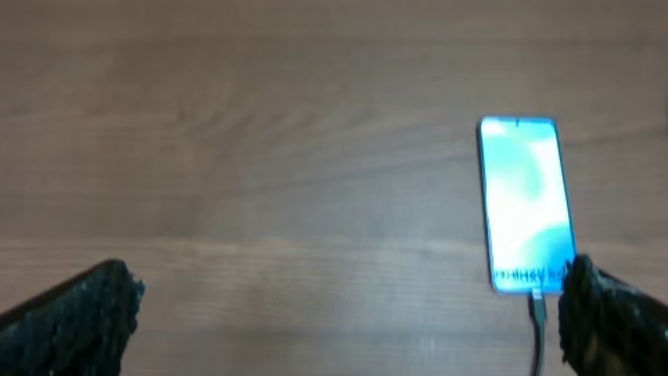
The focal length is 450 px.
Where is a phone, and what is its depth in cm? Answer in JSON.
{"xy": [530, 236], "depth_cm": 39.3}
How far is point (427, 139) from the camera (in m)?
0.435
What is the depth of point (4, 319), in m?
0.068
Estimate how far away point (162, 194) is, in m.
0.406
